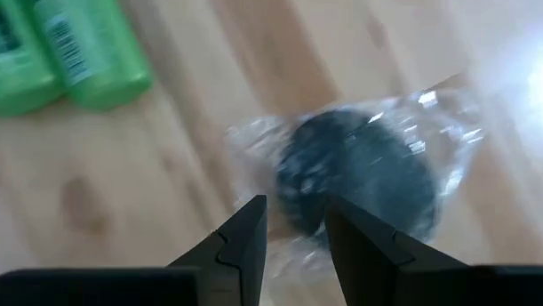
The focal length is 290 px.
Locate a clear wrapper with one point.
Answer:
(361,177)

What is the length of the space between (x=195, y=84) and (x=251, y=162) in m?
0.053

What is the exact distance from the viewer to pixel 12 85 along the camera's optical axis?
0.127 metres

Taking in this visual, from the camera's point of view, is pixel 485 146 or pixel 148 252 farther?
pixel 485 146

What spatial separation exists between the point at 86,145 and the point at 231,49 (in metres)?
0.093

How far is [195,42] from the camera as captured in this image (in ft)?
0.528

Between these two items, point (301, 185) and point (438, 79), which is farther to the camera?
point (438, 79)

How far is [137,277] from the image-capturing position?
3.4 cm

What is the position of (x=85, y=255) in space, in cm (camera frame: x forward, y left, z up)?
(14.7, 9.5, -5.3)

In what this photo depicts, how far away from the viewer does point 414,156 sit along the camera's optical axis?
0.156 meters

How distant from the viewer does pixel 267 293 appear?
15.6 centimetres

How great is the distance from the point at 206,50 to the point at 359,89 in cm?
9.1

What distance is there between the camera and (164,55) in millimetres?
159

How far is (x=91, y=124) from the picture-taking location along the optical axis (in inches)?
5.99

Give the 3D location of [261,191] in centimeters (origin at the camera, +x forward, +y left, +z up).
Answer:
(15.9, 0.5, -2.1)

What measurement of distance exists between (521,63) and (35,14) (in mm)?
273

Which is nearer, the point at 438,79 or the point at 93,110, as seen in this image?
the point at 93,110

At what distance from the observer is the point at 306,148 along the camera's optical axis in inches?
5.95
